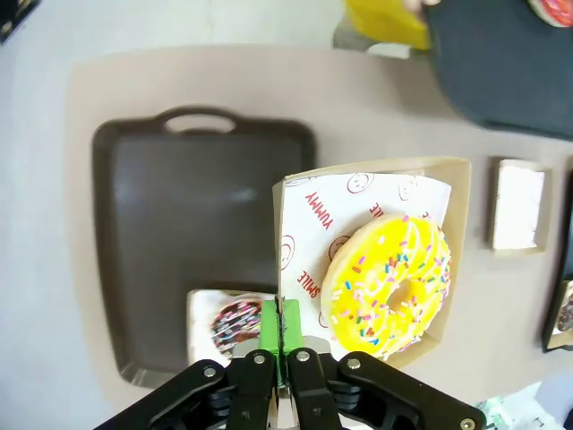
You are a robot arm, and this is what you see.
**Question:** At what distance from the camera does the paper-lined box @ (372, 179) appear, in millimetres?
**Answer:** The paper-lined box @ (372, 179) sits about 153mm away.

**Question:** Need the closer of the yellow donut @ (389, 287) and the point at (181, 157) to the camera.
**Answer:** The yellow donut @ (389, 287) sits closer.

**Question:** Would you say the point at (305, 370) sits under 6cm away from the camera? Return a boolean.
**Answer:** false

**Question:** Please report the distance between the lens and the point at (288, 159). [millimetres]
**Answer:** Roughly 396mm from the viewpoint.

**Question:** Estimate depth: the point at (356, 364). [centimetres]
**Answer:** About 9.7cm.

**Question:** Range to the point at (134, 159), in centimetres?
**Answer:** About 38.5cm.

